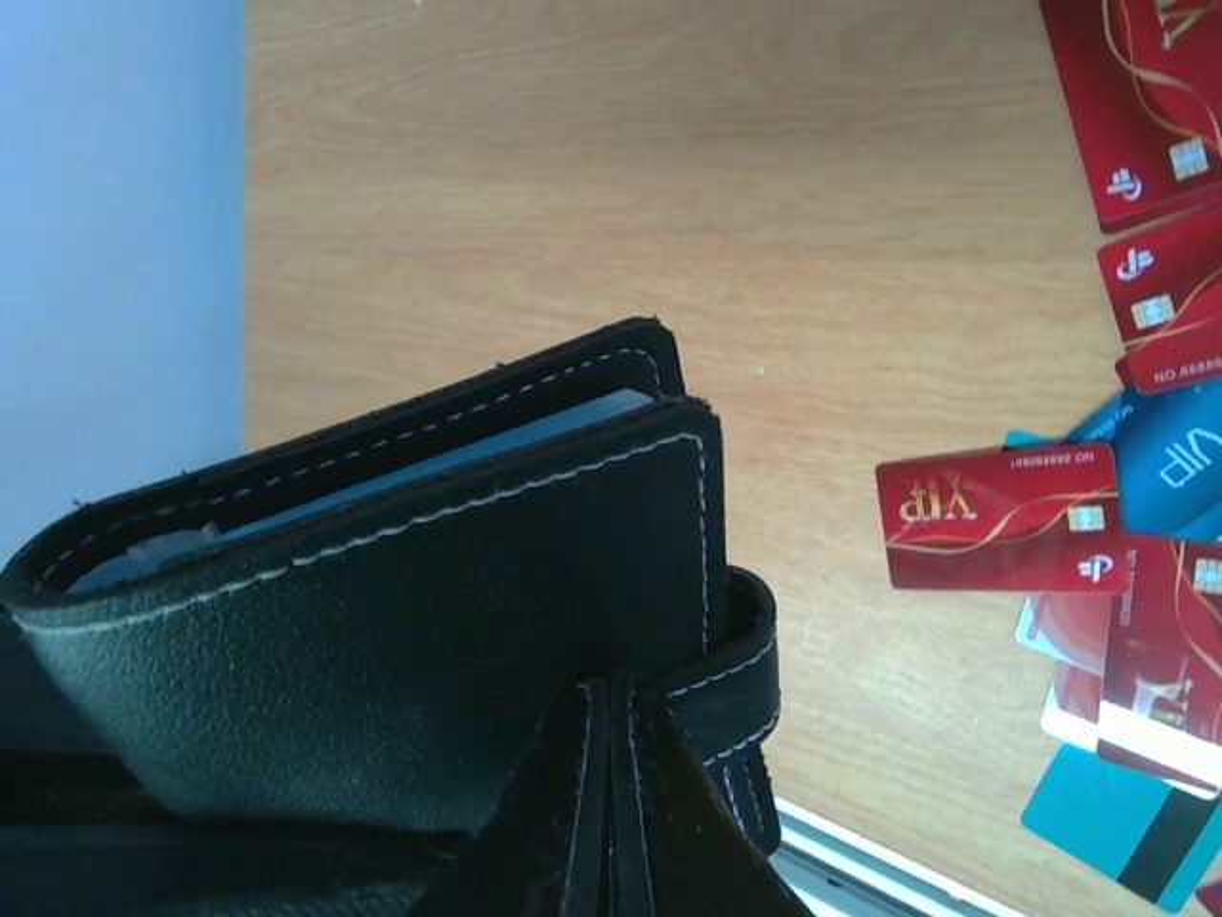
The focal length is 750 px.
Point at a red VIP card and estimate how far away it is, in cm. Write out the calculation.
Location: (1024, 520)
Opposite edges: (996, 453), (1006, 588)
Size in the image = sqrt((1006 - 996)**2 + (588 - 453)**2) = 135 px
Actual size ~ 5.2 cm
Distance = focal length * actual size / size in the image = 750 * 5.2 / 135 = 28.9 cm
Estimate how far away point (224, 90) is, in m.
0.614
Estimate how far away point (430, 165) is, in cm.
45.4
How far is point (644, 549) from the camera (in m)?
0.082
